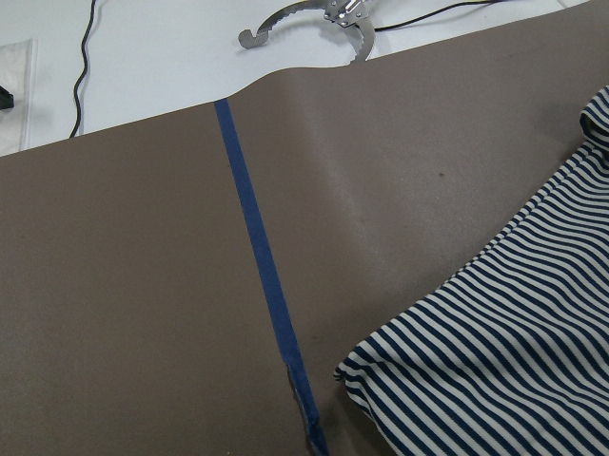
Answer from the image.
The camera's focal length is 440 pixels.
Input: How distant is the surface at (508, 301) from the surface at (547, 412) (cm)? Digits only.
Output: 5.4
Input: How far from the camera would you say the surface at (566, 42) is (cm)? Digits only.
Output: 33.0
Input: How long would a straight line from the surface at (439, 165) to the surface at (389, 186) be (cm)? Digits only.
Output: 3.6
